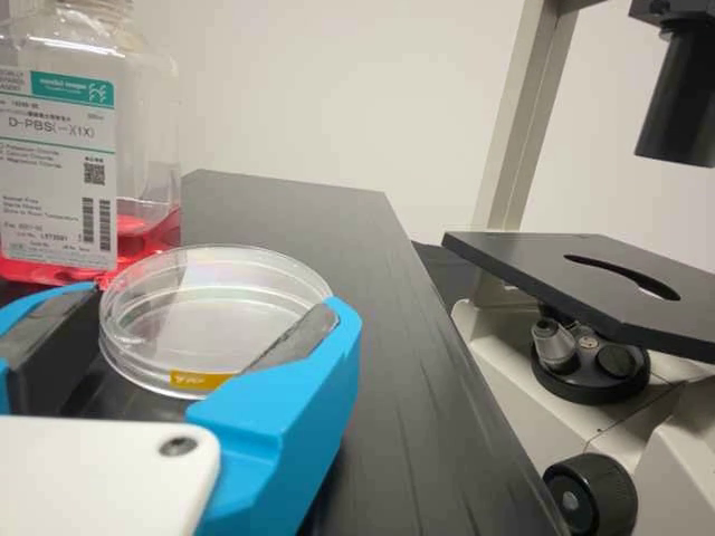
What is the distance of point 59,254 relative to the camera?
0.242 metres

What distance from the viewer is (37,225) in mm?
237

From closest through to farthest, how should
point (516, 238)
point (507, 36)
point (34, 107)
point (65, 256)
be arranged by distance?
point (34, 107) → point (65, 256) → point (516, 238) → point (507, 36)

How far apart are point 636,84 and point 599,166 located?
0.544ft

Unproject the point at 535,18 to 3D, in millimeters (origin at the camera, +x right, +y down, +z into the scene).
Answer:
(137, -192, 380)

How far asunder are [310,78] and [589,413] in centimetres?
81.6

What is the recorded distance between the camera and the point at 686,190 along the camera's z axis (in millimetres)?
1017

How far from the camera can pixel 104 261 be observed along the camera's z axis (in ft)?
0.798

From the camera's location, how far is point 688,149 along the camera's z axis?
28.6 centimetres

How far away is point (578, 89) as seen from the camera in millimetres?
970

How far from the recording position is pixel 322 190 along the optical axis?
1.982 feet

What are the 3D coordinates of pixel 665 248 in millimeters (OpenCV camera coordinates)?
(658, -39, 1056)

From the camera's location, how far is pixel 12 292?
24.1cm

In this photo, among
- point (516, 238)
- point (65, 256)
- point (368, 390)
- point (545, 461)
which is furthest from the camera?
point (516, 238)

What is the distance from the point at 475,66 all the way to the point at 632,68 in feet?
1.010

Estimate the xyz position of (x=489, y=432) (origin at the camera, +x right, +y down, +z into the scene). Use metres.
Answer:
(0.049, 0.062, 0.182)

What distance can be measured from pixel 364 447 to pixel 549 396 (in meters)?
0.215

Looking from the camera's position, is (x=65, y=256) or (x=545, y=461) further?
(x=545, y=461)

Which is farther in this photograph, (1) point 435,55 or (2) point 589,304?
(1) point 435,55

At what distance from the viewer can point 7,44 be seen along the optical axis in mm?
212

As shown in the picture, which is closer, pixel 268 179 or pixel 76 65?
pixel 76 65

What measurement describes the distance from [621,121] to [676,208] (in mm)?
223

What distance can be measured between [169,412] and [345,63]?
88.6 centimetres
